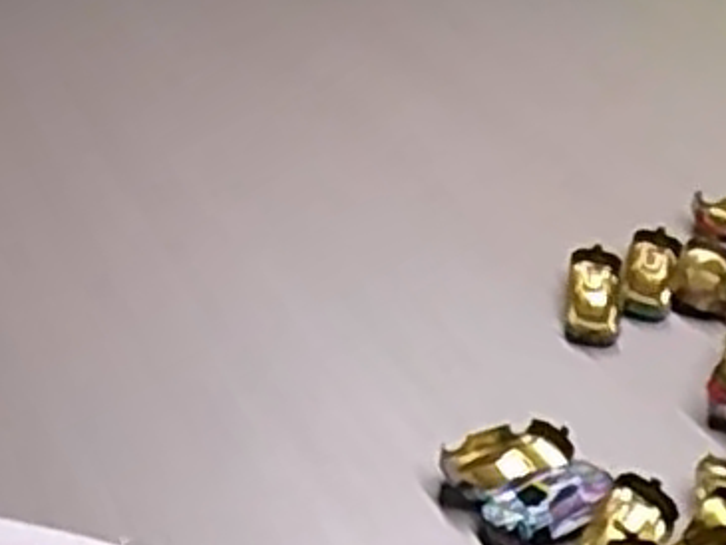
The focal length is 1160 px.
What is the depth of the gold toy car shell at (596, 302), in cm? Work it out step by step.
Endpoints: (596, 245), (589, 347)
True span ≈ 5.6 cm
Span in pixels = √((596 − 589)² + (347 − 245)²) = 102 px
Depth = focal length × true span ÷ span in pixels = 1160 × 5.6 ÷ 102 = 63.7 cm
